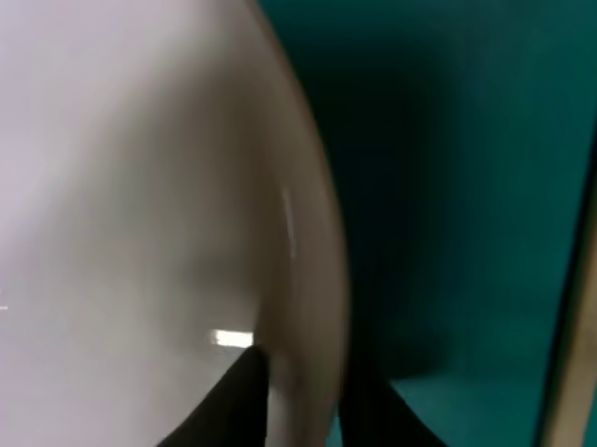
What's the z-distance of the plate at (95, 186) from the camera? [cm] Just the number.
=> 9.4
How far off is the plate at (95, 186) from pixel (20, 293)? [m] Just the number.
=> 0.037
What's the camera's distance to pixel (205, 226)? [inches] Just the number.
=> 3.7
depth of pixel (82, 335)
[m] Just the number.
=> 0.104
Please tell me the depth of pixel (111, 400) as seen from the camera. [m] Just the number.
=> 0.108
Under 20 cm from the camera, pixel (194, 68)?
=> Yes
